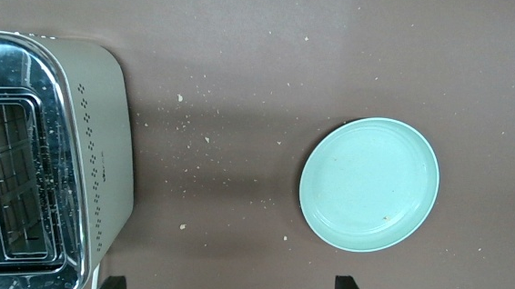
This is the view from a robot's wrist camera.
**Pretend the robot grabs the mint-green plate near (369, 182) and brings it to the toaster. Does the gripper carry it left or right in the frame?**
left

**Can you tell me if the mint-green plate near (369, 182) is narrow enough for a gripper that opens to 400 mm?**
yes

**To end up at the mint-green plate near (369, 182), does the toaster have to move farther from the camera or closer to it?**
farther

